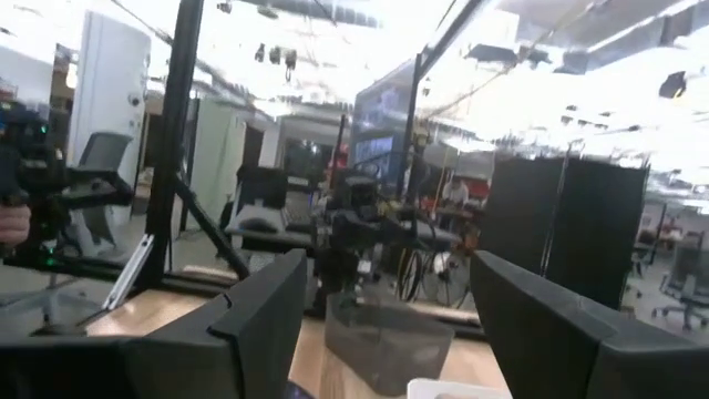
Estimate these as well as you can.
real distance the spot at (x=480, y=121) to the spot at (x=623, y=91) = 1.62m.
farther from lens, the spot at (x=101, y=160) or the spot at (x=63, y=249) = The spot at (x=101, y=160).
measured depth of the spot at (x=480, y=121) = 4.58m.
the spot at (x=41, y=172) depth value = 0.67m.
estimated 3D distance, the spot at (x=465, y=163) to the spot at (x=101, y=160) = 3.89m.
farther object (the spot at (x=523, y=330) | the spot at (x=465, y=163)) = The spot at (x=465, y=163).
